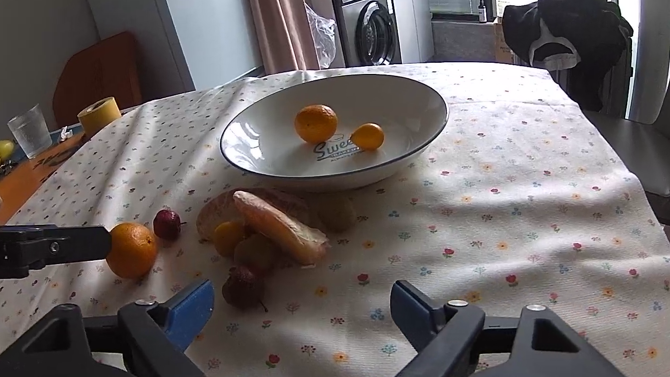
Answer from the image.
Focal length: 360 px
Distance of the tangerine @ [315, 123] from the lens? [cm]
Its depth is about 32.4 centimetres.
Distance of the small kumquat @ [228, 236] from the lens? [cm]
Its depth is about 23.9 centimetres.
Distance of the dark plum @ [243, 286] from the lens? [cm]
Its depth is about 20.1 centimetres.
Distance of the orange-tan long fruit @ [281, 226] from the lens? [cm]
Its depth is about 21.2 centimetres.
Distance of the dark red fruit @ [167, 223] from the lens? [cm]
Its depth is about 27.2 centimetres.
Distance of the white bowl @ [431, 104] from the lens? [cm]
Its depth is about 30.6 centimetres.
